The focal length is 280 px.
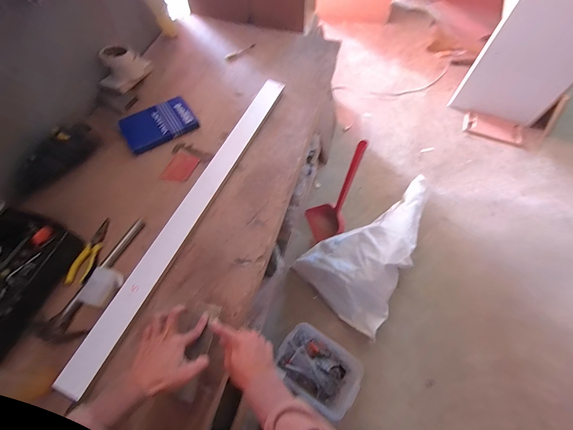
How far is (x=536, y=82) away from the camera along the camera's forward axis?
6.019ft

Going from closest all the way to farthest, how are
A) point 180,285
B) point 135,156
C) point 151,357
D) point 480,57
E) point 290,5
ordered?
point 151,357, point 180,285, point 135,156, point 290,5, point 480,57

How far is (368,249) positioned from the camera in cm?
125.9

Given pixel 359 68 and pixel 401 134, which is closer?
pixel 401 134

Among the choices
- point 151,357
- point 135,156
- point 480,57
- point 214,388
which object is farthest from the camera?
point 480,57

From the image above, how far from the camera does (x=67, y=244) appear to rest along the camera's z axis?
0.651 m

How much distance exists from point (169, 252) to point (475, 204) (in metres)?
1.816

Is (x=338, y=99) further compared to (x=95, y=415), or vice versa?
(x=338, y=99)

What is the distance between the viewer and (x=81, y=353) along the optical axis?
0.587 m

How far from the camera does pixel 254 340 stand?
53.4 cm

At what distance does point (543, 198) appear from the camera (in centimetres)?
179.0

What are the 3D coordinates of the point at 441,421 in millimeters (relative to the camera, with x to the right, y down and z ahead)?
(713, 950, 1270)

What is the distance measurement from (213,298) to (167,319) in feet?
0.408

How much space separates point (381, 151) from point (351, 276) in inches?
40.45

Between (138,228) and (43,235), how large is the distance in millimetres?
231

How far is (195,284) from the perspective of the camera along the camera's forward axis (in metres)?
0.670

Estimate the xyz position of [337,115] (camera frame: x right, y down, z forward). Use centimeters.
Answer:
(37.5, -73.3, 203.1)

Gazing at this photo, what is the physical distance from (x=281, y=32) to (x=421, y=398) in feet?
5.726

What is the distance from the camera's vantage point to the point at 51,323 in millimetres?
616

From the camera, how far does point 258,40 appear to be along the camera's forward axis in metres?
1.130

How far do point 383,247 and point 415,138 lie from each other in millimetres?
1161

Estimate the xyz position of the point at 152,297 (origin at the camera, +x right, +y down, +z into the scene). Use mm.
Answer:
(-314, 193, 648)
